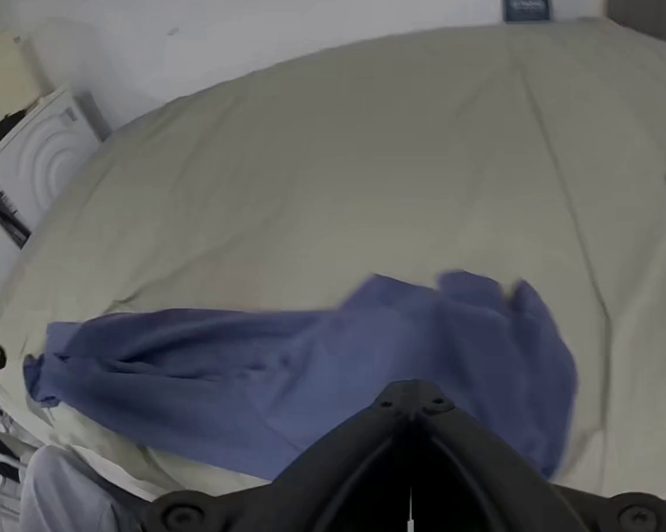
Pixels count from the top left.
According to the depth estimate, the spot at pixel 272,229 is 39.6 cm from the camera.
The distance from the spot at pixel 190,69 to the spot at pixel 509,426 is 146.8 cm.
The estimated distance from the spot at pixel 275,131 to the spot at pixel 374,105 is 18.7 cm.
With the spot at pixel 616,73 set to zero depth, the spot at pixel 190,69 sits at 73.8 cm.
